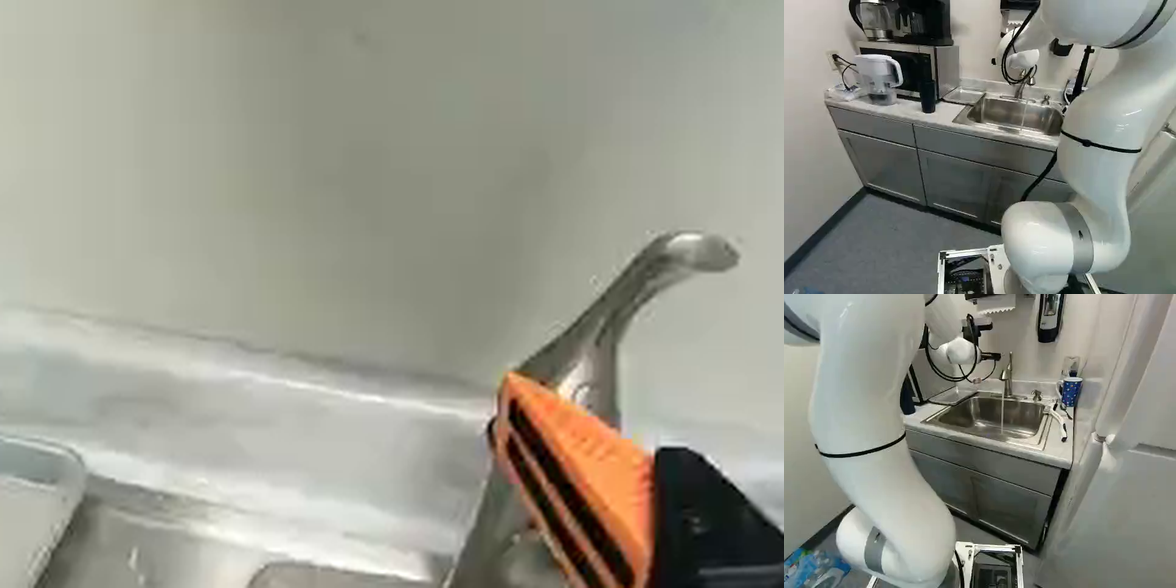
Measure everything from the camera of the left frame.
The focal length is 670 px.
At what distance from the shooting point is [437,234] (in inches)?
14.78

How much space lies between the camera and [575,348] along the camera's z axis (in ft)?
0.944

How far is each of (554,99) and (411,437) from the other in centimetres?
21.0

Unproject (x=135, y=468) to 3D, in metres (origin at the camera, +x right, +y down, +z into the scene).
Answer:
(-0.173, 0.120, 0.438)

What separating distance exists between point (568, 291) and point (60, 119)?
0.977ft

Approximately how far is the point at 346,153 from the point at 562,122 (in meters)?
0.104

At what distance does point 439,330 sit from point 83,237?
0.225m

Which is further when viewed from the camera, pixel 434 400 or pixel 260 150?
pixel 434 400

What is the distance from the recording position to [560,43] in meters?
0.318

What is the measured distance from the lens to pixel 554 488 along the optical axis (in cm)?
16.5

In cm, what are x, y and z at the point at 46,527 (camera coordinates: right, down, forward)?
(-21.1, 14.5, 38.6)

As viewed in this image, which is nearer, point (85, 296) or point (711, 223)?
point (711, 223)

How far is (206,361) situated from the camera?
41.5 cm

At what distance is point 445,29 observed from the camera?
1.035 feet

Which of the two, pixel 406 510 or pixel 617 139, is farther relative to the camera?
pixel 406 510

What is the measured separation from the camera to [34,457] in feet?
1.354

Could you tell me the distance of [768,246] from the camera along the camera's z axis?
1.215ft

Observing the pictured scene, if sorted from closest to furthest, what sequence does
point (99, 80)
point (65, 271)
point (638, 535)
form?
point (638, 535)
point (99, 80)
point (65, 271)

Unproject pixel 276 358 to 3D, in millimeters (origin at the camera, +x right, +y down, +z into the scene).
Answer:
(-74, 41, 423)

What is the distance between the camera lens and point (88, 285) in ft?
1.338

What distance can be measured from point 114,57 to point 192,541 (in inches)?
11.53

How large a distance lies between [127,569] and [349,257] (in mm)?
228

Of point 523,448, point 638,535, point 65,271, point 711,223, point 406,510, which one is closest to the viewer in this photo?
point 638,535
